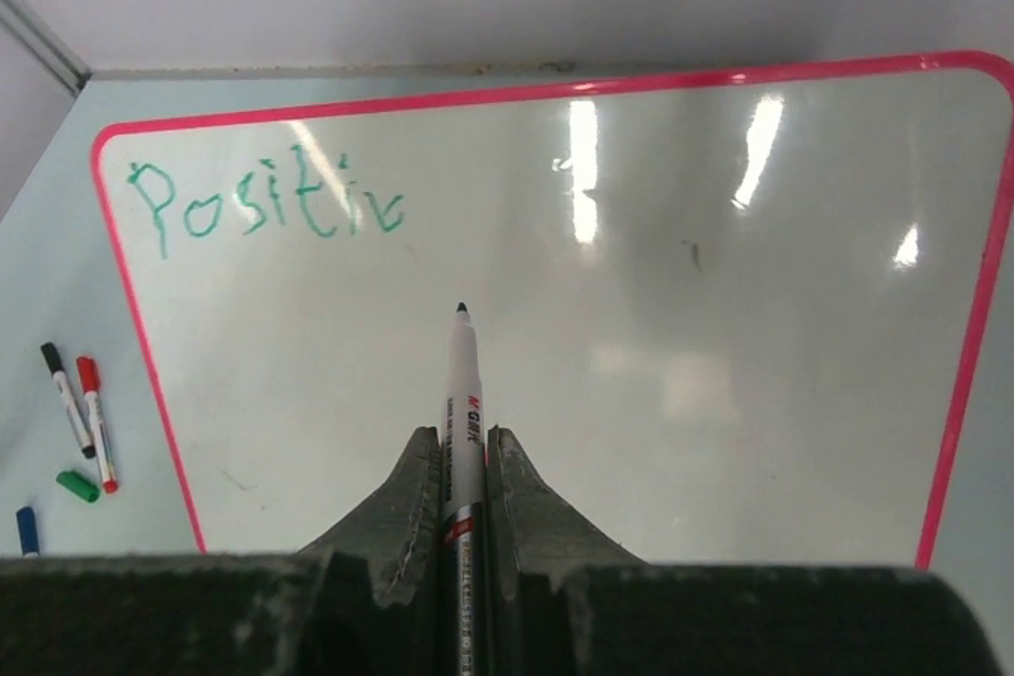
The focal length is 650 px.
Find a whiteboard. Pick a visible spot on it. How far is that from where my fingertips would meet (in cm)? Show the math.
Where the fingertips would meet: pixel (468, 440), depth ≈ 14.9 cm
Whiteboard: pixel (712, 238), depth ≈ 27.1 cm
Ahead = object depth - fingertip depth = 27.1 - 14.9 = 12.2 cm
Right of the fingertips ≈ 10.1 cm
Down from the fingertips ≈ -7.0 cm
Straight-line distance = sqrt(ahead^2 + right^2 + down^2) = sqrt(12.2^2 + 10.1^2 + (-7.0)^2) = 17.3 cm
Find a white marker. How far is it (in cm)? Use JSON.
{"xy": [463, 422], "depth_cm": 12.9}
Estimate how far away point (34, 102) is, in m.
0.80
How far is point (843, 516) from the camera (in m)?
0.30
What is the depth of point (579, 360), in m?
0.31
